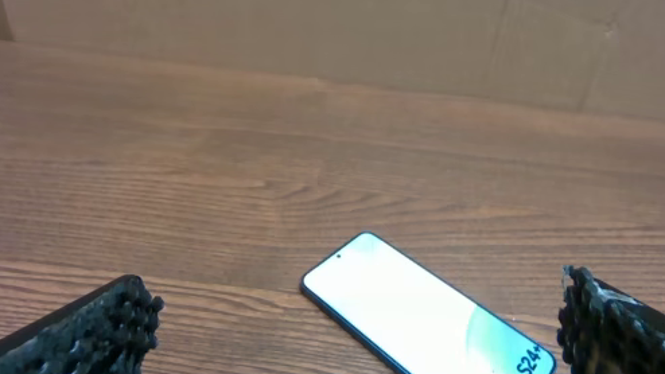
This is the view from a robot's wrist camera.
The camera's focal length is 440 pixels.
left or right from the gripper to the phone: right
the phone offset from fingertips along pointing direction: 119 mm
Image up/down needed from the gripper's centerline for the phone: down
